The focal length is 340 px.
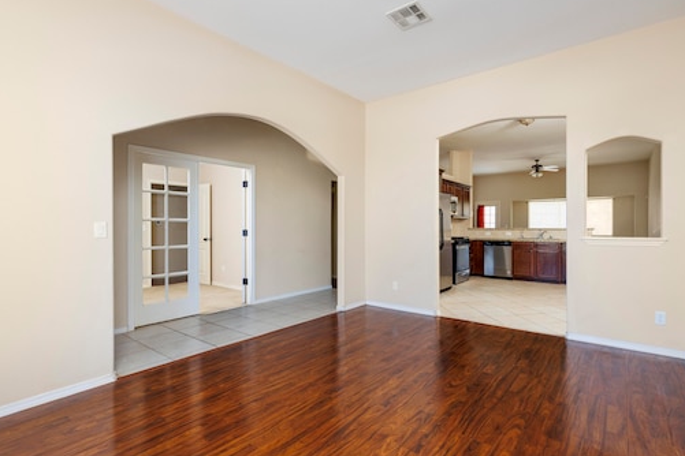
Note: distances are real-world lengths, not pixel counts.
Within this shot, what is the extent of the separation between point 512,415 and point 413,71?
3.68 m

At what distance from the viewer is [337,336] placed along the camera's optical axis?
148 inches

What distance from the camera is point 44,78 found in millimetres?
2371

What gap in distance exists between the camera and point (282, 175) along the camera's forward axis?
5792mm

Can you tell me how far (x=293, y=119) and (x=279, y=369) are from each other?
9.19ft

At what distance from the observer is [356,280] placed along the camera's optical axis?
506 centimetres

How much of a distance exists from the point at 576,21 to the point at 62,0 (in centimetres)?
416

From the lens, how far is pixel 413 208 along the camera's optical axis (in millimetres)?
4735

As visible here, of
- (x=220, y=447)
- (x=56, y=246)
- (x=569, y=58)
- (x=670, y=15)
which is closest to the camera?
(x=220, y=447)

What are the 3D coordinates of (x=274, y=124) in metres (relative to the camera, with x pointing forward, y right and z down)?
(3.99, -0.80, -1.21)

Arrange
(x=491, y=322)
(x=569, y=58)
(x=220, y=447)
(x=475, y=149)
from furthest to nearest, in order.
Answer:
(x=475, y=149)
(x=491, y=322)
(x=569, y=58)
(x=220, y=447)

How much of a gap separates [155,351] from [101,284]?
3.36ft

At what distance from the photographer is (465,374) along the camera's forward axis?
2765 millimetres

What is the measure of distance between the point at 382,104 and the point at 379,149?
673mm

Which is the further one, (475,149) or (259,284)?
(475,149)

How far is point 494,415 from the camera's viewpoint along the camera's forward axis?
2164mm

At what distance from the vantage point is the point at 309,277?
6.30 metres

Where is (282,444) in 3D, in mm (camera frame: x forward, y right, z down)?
(1912, -335, 1213)

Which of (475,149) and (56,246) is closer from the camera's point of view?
(56,246)

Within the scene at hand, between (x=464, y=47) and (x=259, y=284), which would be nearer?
(x=464, y=47)

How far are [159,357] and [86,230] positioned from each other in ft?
4.44

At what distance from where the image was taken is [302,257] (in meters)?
6.15

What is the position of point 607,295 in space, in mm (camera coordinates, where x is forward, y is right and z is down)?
(3350, 2656, 676)
